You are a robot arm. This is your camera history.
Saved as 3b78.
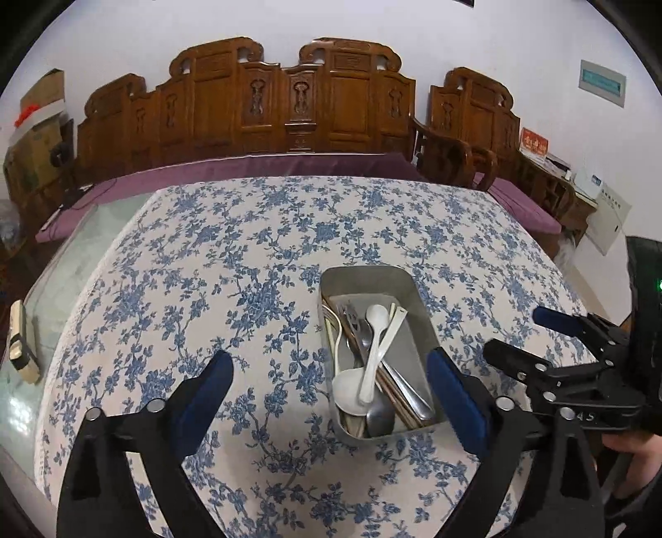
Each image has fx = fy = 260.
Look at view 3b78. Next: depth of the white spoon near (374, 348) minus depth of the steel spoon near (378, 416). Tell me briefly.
Approximately 3.7 cm.

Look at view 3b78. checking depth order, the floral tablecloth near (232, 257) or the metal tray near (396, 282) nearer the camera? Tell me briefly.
Going with the metal tray.

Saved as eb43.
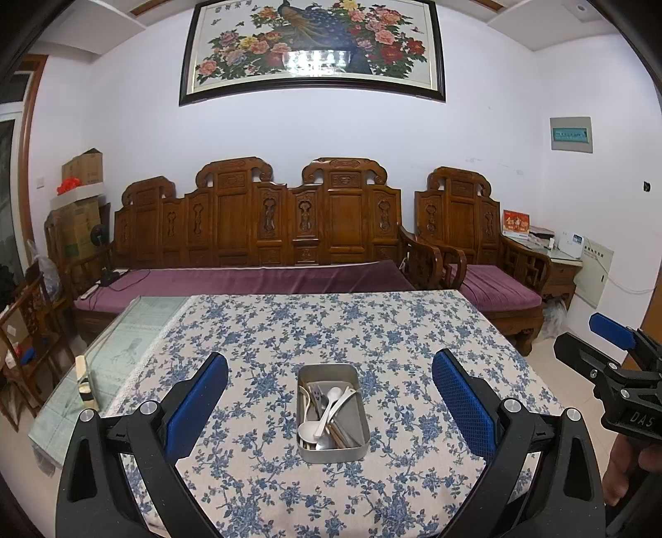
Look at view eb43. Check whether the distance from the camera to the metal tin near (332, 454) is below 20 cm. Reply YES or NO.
NO.

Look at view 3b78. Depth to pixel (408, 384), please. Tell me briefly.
27.1 cm from the camera.

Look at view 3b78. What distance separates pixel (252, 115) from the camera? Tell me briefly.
About 103.3 cm from the camera.

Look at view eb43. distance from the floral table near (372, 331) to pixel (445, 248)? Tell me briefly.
Close to 65.1 cm.

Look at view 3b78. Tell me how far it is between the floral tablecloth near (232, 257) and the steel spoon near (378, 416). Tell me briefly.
My estimate is 32.9 cm.

